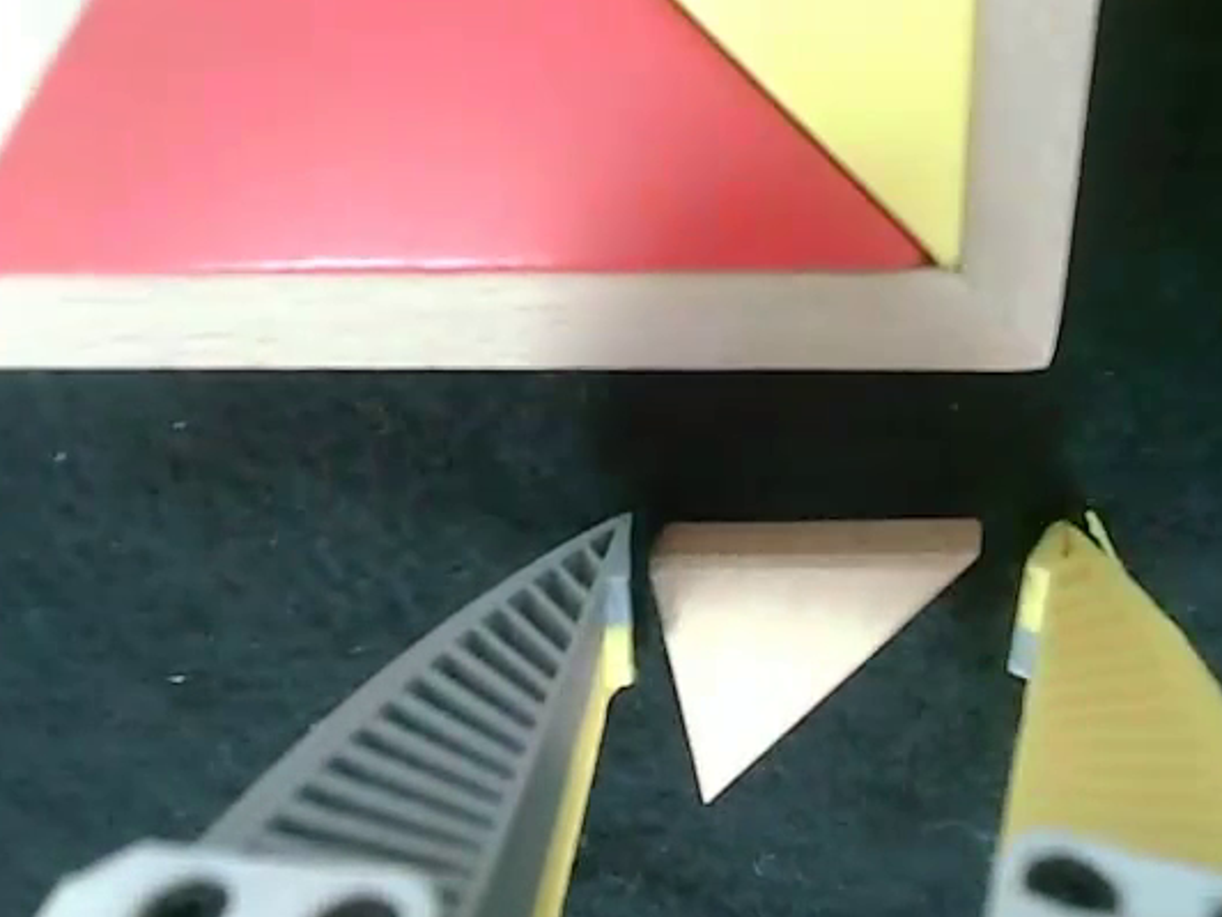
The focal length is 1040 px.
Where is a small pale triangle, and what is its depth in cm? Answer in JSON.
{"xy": [789, 621], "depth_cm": 11.8}
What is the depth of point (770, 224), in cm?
9.7
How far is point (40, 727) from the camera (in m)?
0.147
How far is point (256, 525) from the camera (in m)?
0.126
